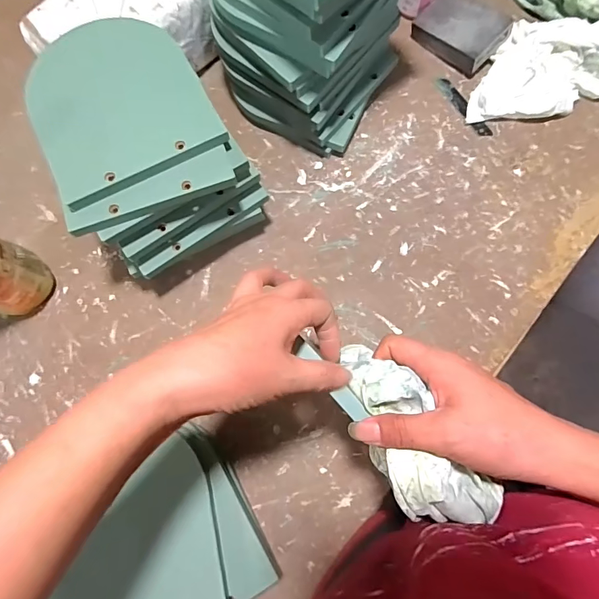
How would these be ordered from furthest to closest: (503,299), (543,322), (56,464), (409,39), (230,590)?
1. (543,322)
2. (409,39)
3. (503,299)
4. (230,590)
5. (56,464)

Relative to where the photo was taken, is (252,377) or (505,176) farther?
(505,176)

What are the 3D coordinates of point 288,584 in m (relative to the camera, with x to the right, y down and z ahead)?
(-0.010, 0.262, 0.376)

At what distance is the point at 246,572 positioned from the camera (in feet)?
1.104

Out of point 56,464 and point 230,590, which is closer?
point 56,464

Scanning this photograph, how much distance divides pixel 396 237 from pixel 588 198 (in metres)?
0.227

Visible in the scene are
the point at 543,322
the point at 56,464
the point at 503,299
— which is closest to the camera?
the point at 56,464

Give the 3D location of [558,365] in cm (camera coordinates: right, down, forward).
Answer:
(78.9, 20.2, 124.7)

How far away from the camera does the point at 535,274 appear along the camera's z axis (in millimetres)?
448

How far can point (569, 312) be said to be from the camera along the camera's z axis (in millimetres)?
1283

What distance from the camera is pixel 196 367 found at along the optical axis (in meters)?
0.206

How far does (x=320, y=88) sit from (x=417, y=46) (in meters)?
0.212

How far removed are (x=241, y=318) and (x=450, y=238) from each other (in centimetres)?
31.6

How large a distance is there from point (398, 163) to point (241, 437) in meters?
0.360

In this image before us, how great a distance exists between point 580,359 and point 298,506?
121.7cm

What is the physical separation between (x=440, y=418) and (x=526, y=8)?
23.29 inches

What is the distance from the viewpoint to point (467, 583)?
174mm

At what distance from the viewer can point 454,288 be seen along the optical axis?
1.461ft

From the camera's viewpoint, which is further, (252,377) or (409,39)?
(409,39)

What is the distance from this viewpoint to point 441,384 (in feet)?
0.840

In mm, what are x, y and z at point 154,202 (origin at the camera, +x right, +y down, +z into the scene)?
(-124, -83, 351)

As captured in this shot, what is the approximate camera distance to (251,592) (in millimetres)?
333

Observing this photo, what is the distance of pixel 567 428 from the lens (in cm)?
23.7
